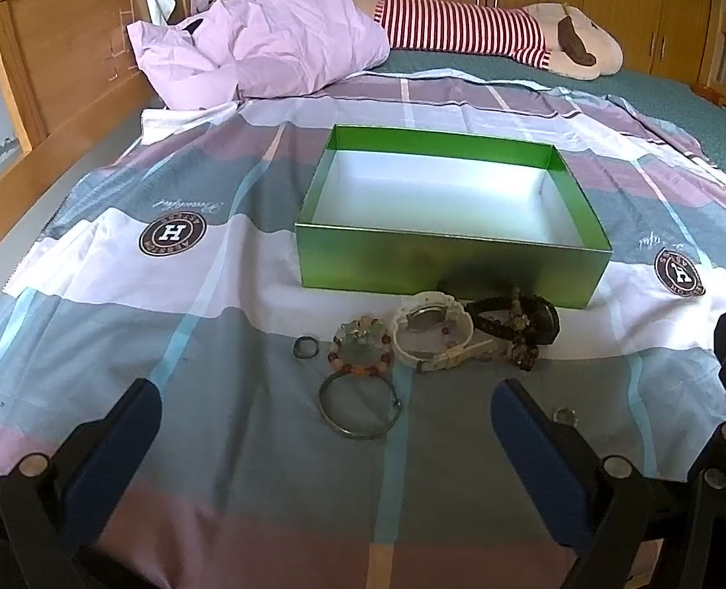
I'd like to know which is nearer the camera: the white watch @ [434, 332] or pixel [191, 515]. Answer: Pixel [191, 515]
What's the camera's distance to the pink pillow @ [259, 45]? Answer: 0.667 m
How far does the open green box @ [451, 270] sit from the pink pillow @ [259, 45]? Answer: 0.630 m
Depth ordering question: pixel [211, 433] in front of the open green box @ [451, 270] relative to the camera? Yes or no? Answer: Yes
Report the depth value at pixel [114, 285]. Answer: 0.363 m
